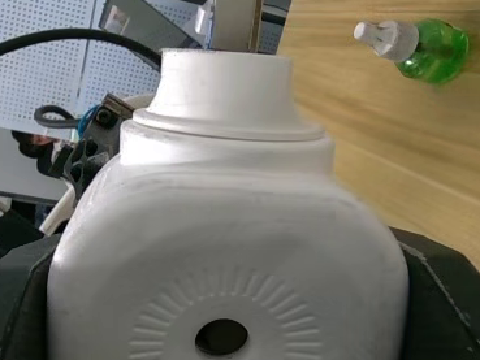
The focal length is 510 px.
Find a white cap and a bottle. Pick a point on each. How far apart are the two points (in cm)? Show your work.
White cap: at (393, 39), depth ≈ 36.4 cm
Bottle: at (427, 50), depth ≈ 36.4 cm
Difference in the image plane ≈ 2.6 cm
Depth difference = 36.4 − 36.4 = 0.0 cm
Distance = √(difference in the image plane² + depth difference²) = √(2.6² + 0.0²) = 2.6 cm
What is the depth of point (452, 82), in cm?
36.7
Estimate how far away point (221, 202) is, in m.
0.071
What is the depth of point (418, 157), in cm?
38.6
